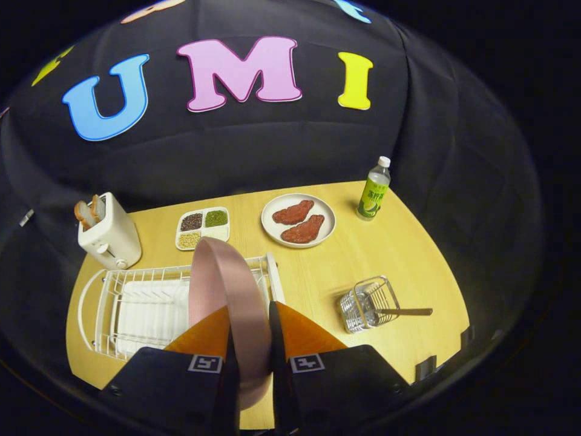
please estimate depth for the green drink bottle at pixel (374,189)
0.477 meters.

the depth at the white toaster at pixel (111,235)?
0.299 meters.

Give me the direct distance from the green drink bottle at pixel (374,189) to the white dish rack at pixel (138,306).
0.653 meters.

